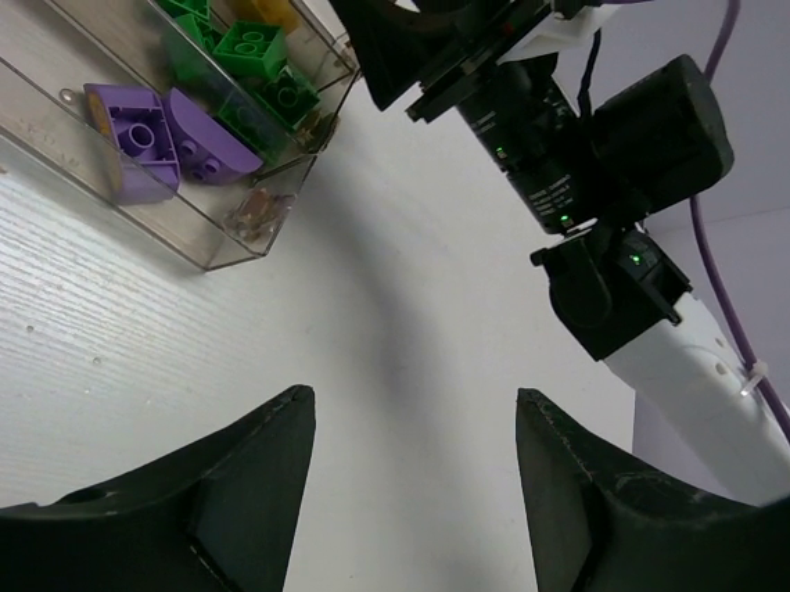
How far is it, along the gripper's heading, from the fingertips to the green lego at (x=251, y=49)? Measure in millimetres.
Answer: 270 millimetres
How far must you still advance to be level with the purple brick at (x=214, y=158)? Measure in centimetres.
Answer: 20.4 centimetres
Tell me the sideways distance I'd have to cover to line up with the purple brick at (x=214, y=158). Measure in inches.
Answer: left by 5.0 inches
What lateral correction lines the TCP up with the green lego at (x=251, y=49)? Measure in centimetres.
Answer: left by 11.0 centimetres
